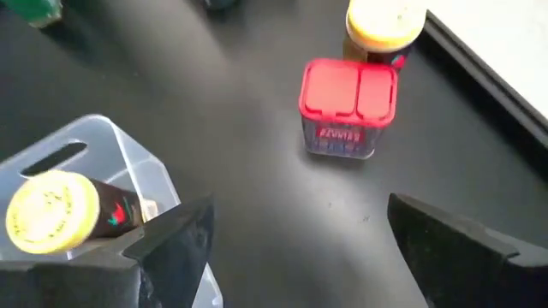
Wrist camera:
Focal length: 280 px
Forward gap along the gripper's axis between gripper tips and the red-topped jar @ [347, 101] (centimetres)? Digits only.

9.7

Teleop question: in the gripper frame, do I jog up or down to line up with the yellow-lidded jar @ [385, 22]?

up

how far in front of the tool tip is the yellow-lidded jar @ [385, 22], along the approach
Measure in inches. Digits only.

3.9

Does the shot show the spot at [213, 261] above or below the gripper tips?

below

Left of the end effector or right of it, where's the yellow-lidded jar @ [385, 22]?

right

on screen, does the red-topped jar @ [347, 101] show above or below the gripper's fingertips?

above

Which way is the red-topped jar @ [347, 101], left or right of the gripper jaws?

right

